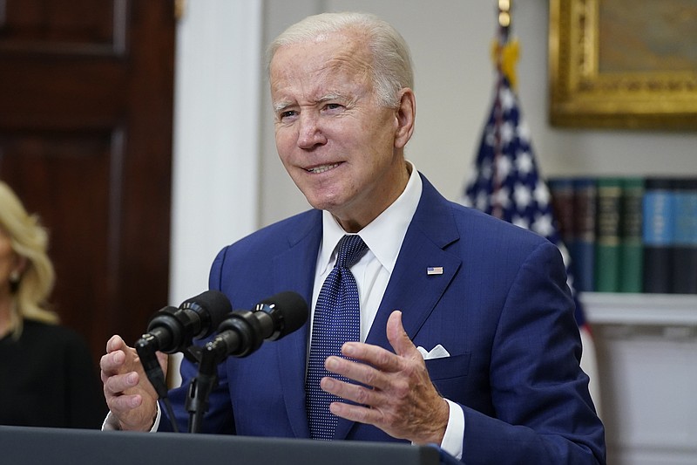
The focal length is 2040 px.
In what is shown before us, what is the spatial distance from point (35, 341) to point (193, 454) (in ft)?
14.9

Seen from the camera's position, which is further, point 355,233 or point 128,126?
point 128,126

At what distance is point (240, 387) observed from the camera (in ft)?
13.8

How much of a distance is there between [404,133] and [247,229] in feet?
12.1

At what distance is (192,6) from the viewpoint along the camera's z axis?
8.10 metres

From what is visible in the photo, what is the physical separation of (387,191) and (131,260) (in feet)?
13.4

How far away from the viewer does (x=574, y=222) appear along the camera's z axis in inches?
295

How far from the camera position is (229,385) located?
4.27 meters

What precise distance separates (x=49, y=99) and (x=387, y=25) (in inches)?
165

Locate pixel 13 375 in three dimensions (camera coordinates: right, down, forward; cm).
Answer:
(-112, 48, 679)

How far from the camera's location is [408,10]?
7.96 meters

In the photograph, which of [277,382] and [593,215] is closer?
[277,382]

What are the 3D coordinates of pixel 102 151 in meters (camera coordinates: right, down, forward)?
(-1.00, -0.33, 8.30)

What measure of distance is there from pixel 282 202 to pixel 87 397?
132cm

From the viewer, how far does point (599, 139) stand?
7.77 metres

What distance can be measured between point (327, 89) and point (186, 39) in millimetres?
4257

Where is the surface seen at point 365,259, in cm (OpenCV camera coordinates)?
(4, 6, 422)

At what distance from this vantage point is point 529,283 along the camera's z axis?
3906 mm

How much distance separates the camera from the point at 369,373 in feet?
9.81

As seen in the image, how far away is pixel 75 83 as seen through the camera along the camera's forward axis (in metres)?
8.22

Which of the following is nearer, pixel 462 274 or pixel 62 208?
pixel 462 274
